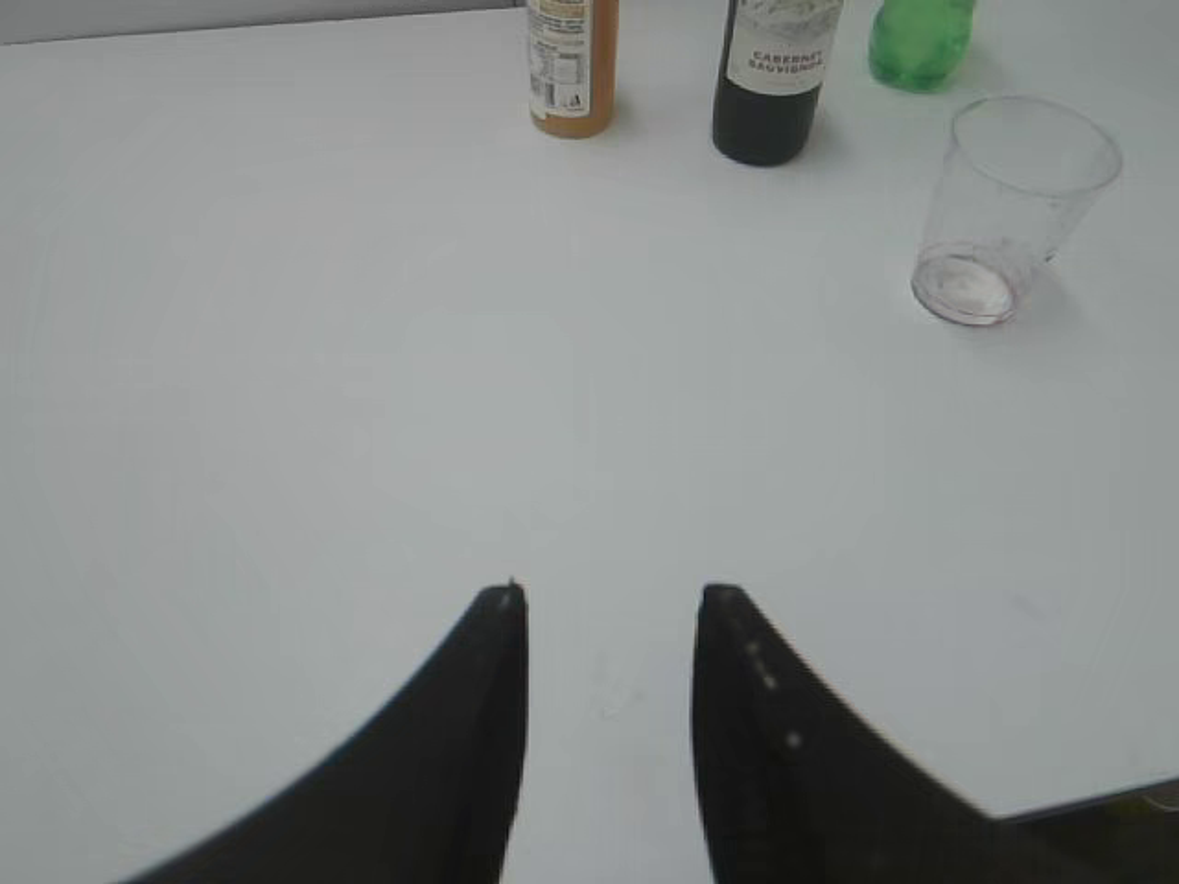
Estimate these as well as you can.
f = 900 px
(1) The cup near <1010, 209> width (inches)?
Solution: 2.4 inches.
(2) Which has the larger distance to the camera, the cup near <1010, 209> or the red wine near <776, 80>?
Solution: The red wine.
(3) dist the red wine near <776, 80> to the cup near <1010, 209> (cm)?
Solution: 14.8 centimetres.
